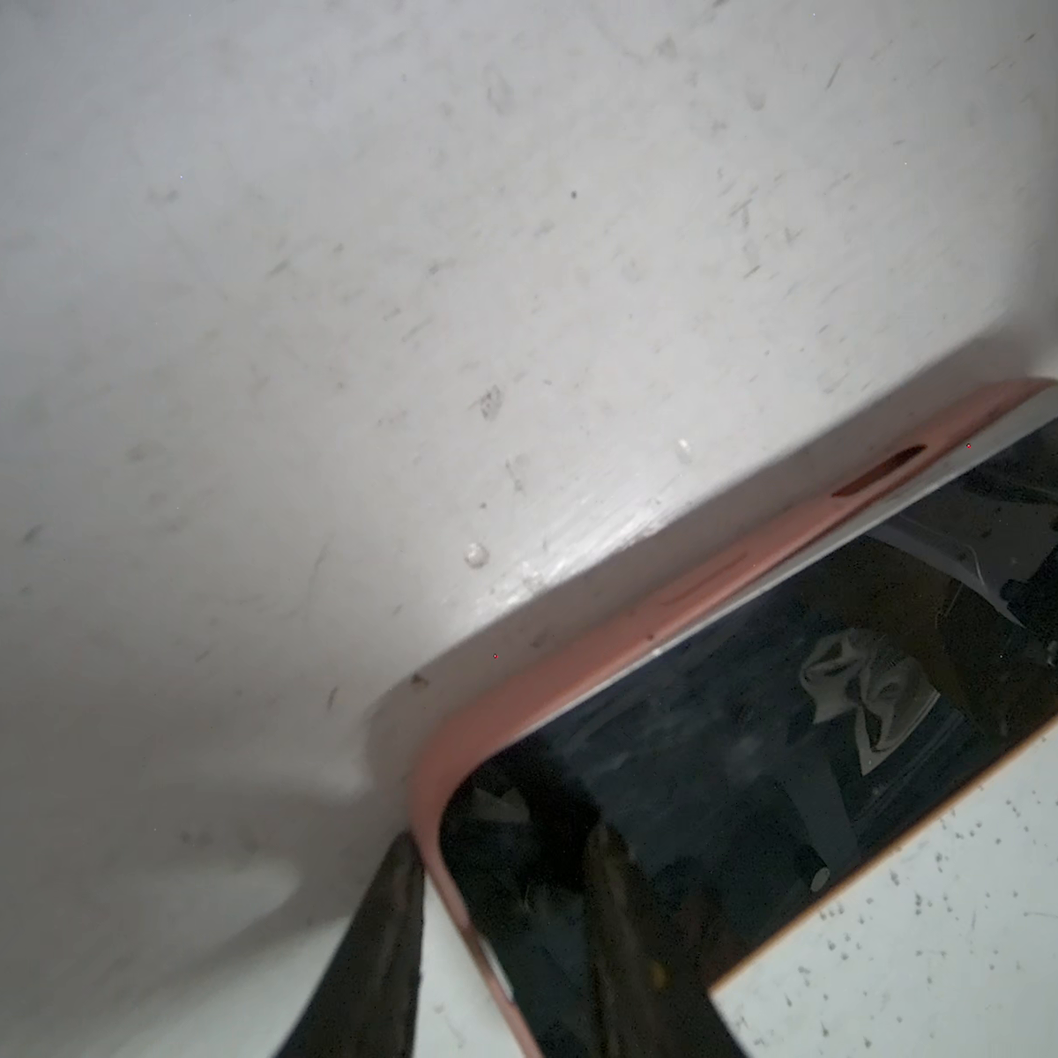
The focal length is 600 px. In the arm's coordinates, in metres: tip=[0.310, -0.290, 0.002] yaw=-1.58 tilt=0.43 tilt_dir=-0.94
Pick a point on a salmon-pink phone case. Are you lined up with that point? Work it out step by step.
Salmon-pink phone case: pixel (693, 587)
Where the gripper would land: (496, 860)
Gap right in the image ≈ 0.031 m
Gap up in the image ≈ 0.039 m
Image right, in the arm's axes = (cos(yaw), sin(yaw)) = (cos(-1.58), sin(-1.58)) = (-0.009, -1.000)
Image up, in the arm's axes = (-sin(yaw), cos(yaw)) = (1.000, -0.009)
Move = gap right × image right + gap up × image up = 0.031 × (-0.009, -1.000) + 0.039 × (1.000, -0.009) = (0.039, -0.031) m
Target = tip + move = (0.310, -0.290) + (0.039, -0.031) = (0.349, -0.321) m
Distance to move = √(0.039² + (-0.031)²) = 0.050 m
Lined up (within 0.02 m)? 0.050 ≥ 0.02, so no
